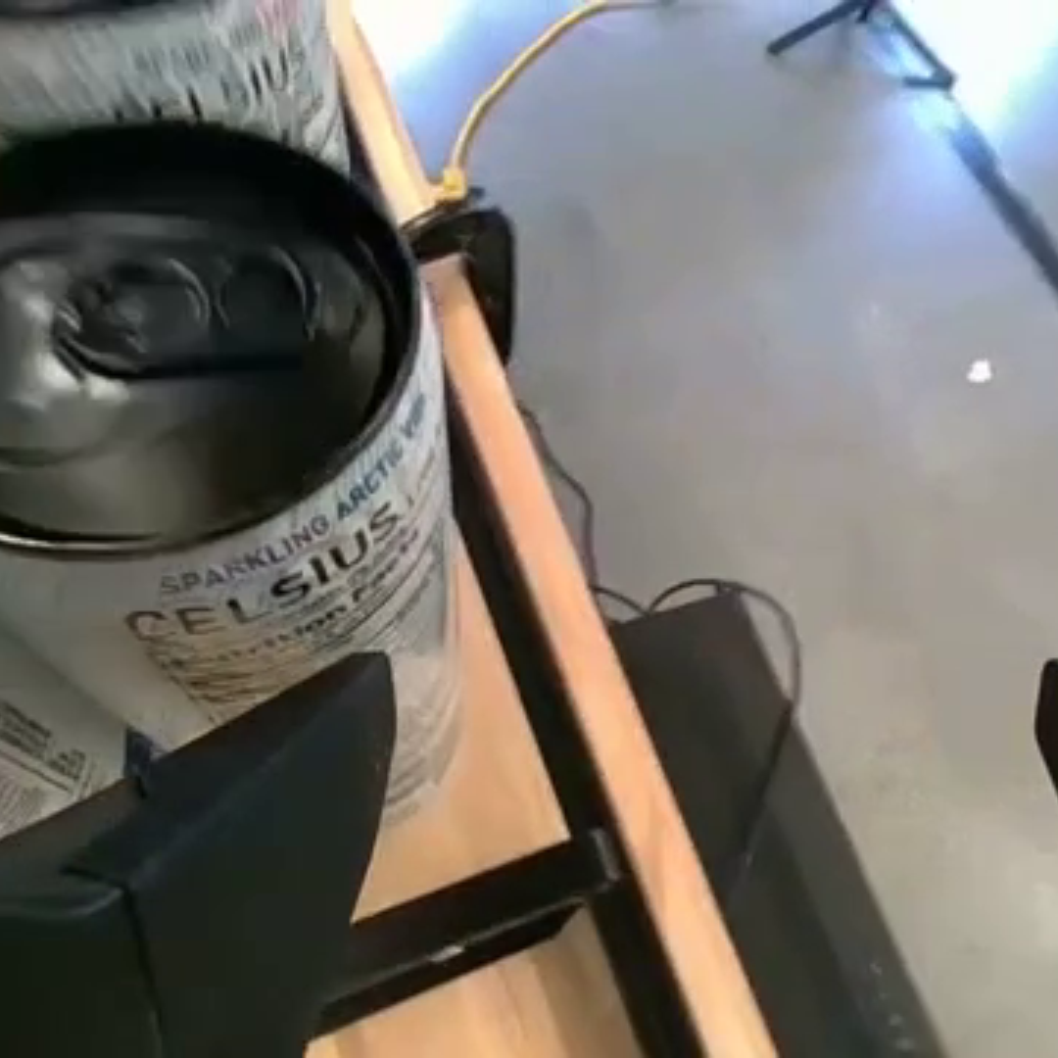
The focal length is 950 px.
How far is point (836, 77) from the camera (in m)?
1.953
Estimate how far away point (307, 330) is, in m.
0.095
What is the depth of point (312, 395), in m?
0.092
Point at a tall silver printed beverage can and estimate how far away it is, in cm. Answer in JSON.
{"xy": [139, 354], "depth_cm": 9.0}
